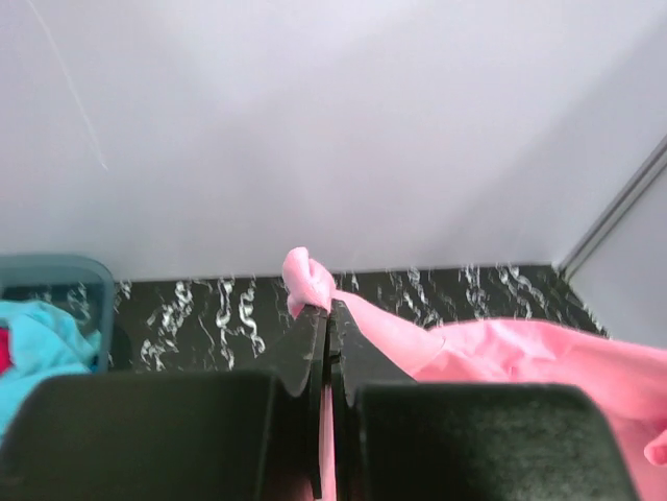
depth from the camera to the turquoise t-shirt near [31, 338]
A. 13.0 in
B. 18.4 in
B. 18.4 in
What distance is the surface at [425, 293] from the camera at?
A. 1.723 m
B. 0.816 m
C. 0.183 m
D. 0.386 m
B. 0.816 m
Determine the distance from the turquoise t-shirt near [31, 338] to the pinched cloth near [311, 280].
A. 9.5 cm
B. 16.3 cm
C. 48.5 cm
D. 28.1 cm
C. 48.5 cm
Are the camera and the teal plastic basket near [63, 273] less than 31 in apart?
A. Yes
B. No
A. Yes
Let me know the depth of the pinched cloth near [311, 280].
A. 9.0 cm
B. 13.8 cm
B. 13.8 cm
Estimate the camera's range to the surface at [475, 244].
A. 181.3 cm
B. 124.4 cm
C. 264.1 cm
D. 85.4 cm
D. 85.4 cm
